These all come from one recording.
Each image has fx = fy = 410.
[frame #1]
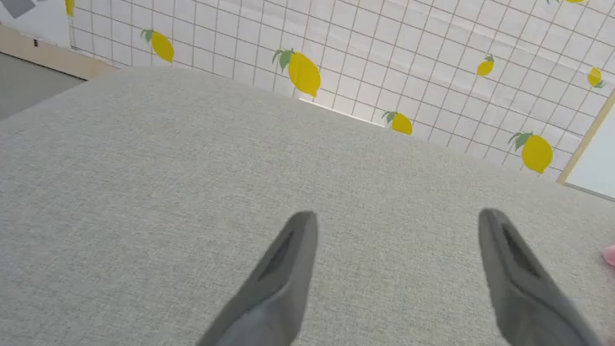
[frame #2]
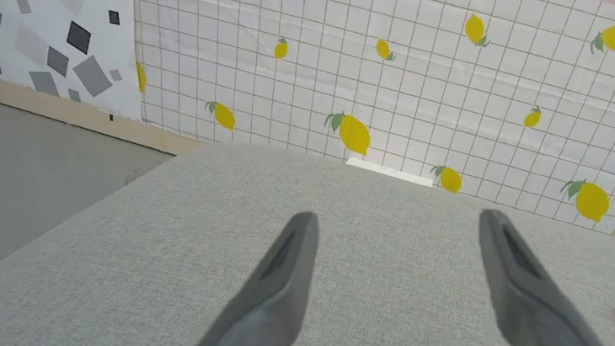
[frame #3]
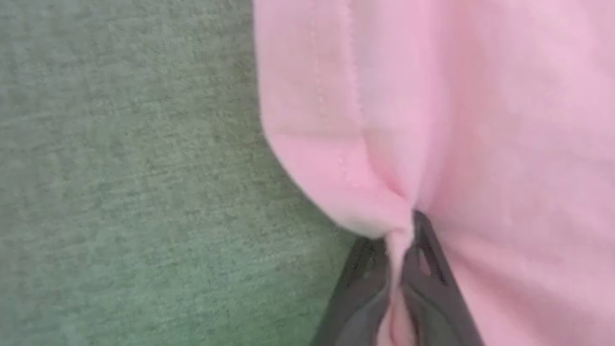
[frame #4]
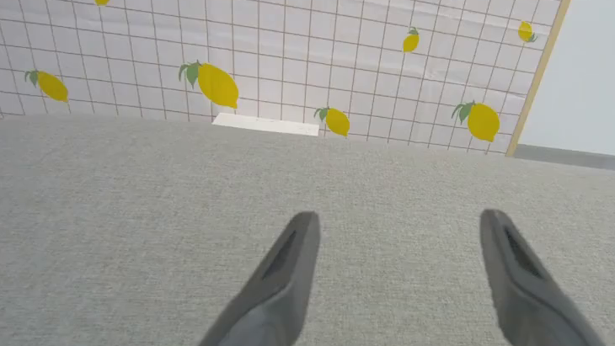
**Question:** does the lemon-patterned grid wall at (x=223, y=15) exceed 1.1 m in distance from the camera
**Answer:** No

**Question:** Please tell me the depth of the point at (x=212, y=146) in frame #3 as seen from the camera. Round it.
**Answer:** 0.09 m

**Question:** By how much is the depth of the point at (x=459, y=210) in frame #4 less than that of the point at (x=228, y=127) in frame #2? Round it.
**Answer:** 0.80 m

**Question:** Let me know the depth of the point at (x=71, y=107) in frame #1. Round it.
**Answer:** 0.39 m

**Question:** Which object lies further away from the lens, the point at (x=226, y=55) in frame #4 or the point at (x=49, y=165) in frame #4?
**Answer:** The point at (x=226, y=55) in frame #4

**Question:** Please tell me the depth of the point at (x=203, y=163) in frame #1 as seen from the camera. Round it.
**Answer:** 0.33 m

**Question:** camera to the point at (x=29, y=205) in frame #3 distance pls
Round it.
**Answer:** 0.09 m

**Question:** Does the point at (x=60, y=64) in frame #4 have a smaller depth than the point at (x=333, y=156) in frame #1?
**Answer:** No

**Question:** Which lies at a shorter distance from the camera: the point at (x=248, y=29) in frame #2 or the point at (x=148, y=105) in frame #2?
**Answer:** The point at (x=248, y=29) in frame #2

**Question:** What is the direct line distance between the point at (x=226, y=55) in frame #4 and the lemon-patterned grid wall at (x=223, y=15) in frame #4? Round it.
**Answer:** 0.08 m

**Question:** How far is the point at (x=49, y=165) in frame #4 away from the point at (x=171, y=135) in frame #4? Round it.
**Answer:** 0.10 m

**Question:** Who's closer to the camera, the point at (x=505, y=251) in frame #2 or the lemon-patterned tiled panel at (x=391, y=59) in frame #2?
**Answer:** The point at (x=505, y=251) in frame #2

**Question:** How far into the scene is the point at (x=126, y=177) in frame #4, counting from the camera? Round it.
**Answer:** 0.33 m

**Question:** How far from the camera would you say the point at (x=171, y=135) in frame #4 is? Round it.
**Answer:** 0.40 m

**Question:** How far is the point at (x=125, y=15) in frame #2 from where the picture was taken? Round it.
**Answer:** 1.06 m

